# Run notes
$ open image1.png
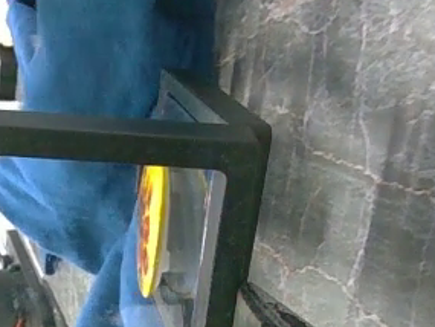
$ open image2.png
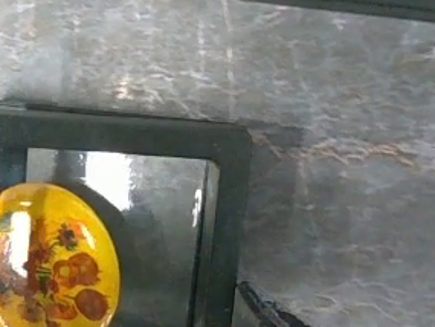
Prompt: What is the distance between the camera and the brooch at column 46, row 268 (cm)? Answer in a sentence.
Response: From where the picture was taken, the brooch at column 46, row 268 is about 15.6 cm away.

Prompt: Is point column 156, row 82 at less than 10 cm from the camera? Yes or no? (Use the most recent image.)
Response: No.

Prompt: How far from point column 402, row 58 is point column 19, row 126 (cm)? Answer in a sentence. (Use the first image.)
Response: Measured in 3D, the distance from point column 19, row 126 to point column 402, row 58 is 8.2 cm.

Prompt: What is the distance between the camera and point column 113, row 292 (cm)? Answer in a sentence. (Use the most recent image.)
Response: Relative to the camera, point column 113, row 292 sits at a depth of 15.9 cm.

